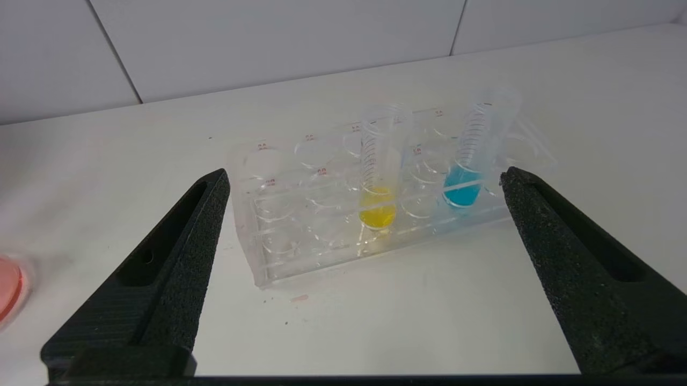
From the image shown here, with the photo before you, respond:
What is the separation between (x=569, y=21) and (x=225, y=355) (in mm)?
612

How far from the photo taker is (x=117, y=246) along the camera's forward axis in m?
0.289

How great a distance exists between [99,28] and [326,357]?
0.365 m

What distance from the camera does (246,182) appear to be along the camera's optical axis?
1.092ft

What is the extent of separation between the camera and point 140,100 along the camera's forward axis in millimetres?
402

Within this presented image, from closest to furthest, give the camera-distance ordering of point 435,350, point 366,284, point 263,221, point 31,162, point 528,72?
point 435,350 → point 366,284 → point 263,221 → point 31,162 → point 528,72

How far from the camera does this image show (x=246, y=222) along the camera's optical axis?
0.305 m

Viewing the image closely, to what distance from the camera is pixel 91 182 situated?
0.328m

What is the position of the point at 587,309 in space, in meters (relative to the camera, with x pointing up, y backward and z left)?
(-0.027, -0.077, -0.056)

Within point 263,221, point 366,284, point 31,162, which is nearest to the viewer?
point 366,284

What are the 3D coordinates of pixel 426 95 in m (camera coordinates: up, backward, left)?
(0.118, -0.427, -0.107)

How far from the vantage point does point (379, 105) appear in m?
0.410

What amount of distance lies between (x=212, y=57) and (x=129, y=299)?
14.81 inches

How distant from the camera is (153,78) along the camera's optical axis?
1.264 ft

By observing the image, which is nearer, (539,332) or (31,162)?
(539,332)

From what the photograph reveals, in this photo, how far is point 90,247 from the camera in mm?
287

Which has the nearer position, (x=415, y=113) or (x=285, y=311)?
(x=285, y=311)

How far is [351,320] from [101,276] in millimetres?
201

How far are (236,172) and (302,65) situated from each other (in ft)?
0.566

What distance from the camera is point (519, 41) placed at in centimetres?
50.2

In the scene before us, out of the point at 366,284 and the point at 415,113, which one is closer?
the point at 366,284

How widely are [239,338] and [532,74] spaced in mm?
475

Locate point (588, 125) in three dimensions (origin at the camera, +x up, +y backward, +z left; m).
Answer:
(0.077, -0.404, -0.292)
